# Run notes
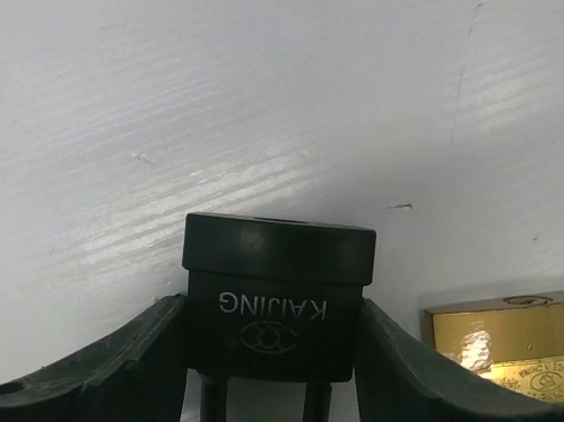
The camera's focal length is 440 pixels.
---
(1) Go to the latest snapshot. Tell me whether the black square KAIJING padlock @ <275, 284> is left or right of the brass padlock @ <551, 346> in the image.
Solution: Left.
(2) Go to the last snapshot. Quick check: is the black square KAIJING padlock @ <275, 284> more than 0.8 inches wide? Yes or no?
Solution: Yes.
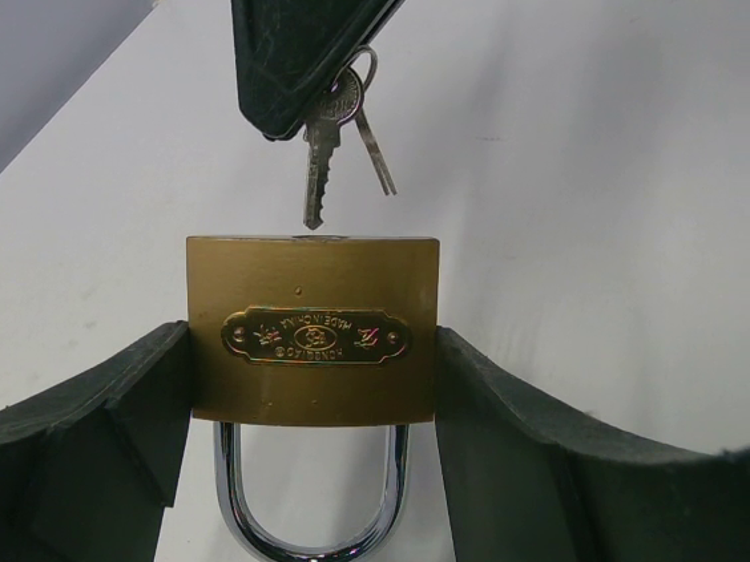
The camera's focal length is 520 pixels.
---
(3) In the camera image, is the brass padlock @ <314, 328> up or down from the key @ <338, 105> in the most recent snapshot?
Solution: Down.
